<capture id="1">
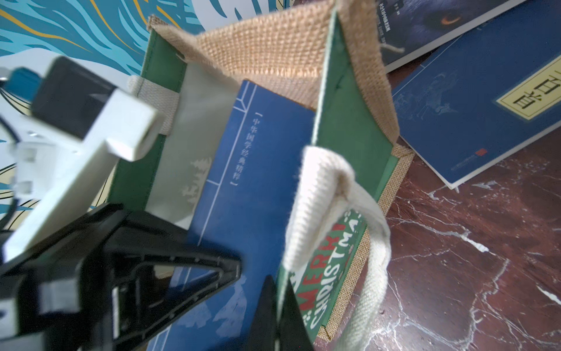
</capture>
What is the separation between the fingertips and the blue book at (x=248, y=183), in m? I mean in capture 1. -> approx. 0.059 metres
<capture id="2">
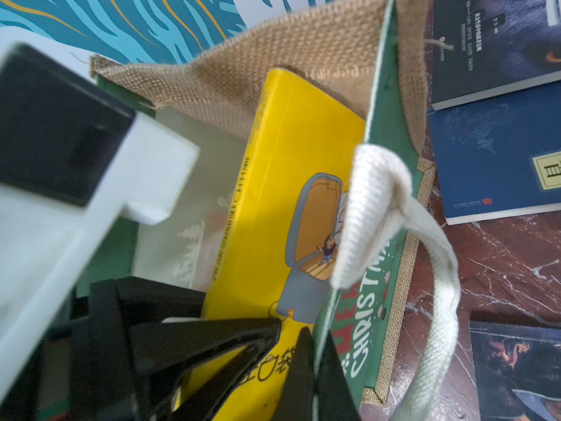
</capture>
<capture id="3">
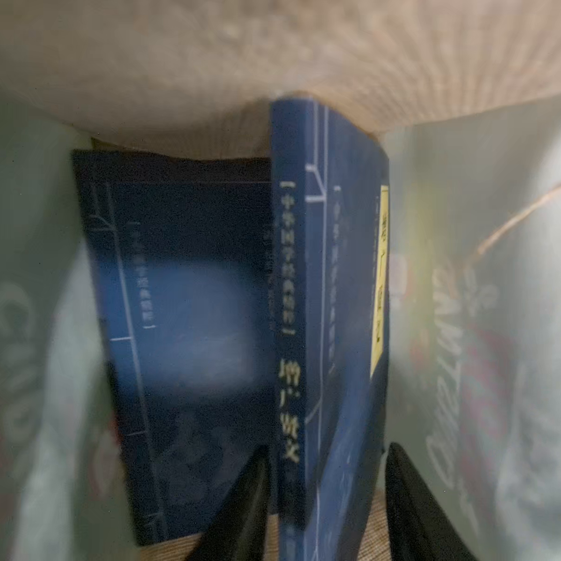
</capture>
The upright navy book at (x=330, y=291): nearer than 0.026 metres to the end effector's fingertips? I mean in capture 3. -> no
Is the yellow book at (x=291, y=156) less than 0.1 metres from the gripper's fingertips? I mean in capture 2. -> yes
